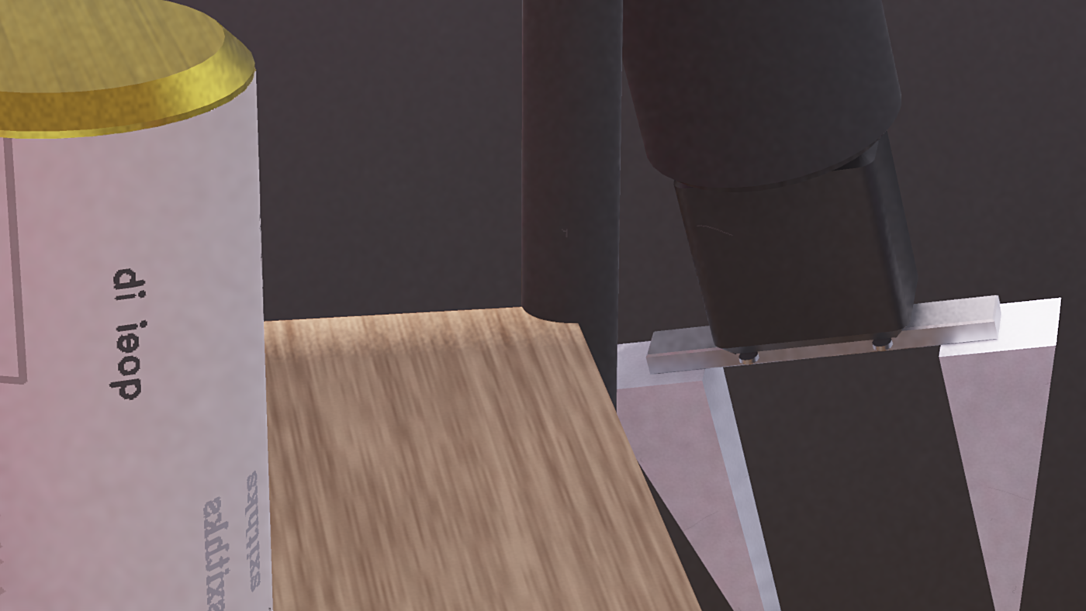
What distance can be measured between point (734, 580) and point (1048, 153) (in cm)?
21.2

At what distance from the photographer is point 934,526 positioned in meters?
1.020

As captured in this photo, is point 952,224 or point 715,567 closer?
point 715,567

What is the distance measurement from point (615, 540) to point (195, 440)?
167mm

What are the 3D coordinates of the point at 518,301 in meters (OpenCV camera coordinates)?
(-0.008, -0.001, 1.006)

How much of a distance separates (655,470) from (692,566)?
0.755 ft

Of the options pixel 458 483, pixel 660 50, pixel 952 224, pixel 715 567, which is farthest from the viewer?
pixel 952 224

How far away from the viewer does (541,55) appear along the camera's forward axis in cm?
66.5

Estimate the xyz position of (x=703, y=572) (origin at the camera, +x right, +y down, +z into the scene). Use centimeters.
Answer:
(5.3, 8.8, 103.6)

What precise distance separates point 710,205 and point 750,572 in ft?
0.376

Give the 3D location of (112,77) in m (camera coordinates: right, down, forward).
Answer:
(-0.058, -0.030, 0.420)

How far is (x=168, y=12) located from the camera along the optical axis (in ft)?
1.468

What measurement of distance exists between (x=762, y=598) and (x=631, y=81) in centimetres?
16.0

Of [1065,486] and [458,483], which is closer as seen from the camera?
[458,483]

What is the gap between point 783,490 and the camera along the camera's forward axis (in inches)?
40.20

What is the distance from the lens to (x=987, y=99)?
962mm

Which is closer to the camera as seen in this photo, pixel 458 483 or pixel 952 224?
pixel 458 483

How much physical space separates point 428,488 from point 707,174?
0.513 feet

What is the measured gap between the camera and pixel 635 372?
80.3 cm

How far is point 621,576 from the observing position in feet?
1.892

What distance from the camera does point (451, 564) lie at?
0.580m

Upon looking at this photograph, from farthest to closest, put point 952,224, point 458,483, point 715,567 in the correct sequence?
point 952,224 > point 715,567 > point 458,483

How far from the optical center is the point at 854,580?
103.1cm
